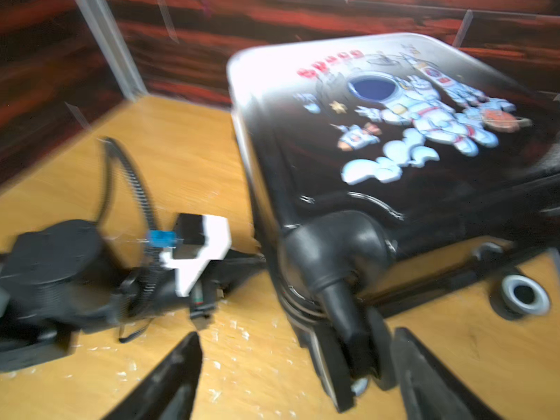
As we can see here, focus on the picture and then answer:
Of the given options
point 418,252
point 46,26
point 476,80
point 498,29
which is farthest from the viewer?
point 46,26

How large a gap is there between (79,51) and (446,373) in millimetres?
933

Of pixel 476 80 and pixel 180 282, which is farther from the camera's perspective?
pixel 476 80

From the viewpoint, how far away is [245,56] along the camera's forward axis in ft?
1.028

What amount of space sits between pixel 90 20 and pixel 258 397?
912 millimetres

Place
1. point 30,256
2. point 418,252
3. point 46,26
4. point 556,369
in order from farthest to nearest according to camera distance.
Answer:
point 46,26 > point 556,369 > point 30,256 > point 418,252

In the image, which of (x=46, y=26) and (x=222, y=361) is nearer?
(x=222, y=361)

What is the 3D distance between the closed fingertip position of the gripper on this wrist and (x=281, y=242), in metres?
0.090

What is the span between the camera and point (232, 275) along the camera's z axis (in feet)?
0.949

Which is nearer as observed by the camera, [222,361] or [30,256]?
[30,256]

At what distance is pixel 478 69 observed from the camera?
0.945 feet

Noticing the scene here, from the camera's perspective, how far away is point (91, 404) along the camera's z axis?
31.3 cm

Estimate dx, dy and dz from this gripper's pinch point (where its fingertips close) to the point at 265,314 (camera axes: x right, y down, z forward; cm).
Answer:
(-2.6, 9.9, 27.0)

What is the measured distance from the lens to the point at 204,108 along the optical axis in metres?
0.722

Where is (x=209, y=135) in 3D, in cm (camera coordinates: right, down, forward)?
(-18.8, -18.8, 64.1)

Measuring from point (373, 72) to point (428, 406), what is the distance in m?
0.307

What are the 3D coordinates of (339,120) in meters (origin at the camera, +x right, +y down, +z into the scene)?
(0.060, -0.083, 0.231)

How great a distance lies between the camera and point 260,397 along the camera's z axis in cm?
30.6

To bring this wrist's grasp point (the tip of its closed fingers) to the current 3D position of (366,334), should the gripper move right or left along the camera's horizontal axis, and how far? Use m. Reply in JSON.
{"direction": "right", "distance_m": 0.054}

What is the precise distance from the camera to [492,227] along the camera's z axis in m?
0.183

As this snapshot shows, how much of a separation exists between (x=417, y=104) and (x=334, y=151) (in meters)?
0.117

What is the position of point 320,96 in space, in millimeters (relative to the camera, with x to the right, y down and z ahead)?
(45, -115, 254)

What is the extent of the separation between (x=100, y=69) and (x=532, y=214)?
977 mm

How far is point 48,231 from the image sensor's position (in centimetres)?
21.4

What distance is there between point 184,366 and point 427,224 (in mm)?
174

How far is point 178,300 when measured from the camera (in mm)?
259

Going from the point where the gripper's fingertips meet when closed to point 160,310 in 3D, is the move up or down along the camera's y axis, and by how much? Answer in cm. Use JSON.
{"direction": "down", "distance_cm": 5.1}
